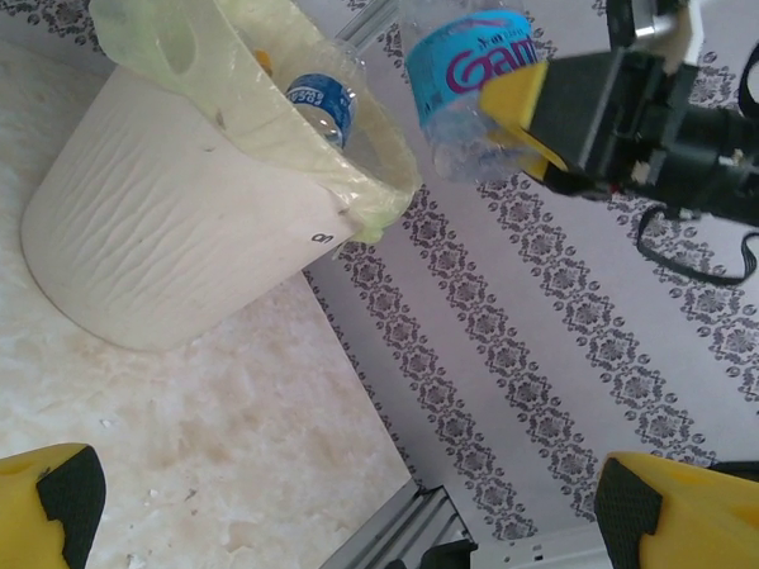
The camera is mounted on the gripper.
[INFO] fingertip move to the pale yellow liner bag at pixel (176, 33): 4.4in left, 3.2in up, 11.5in forward
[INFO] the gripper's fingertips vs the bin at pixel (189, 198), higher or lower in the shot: Lower
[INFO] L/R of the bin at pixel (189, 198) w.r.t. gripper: Left
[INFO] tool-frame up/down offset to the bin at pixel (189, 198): 1.1in down
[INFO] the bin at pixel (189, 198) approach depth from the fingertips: 11.3in
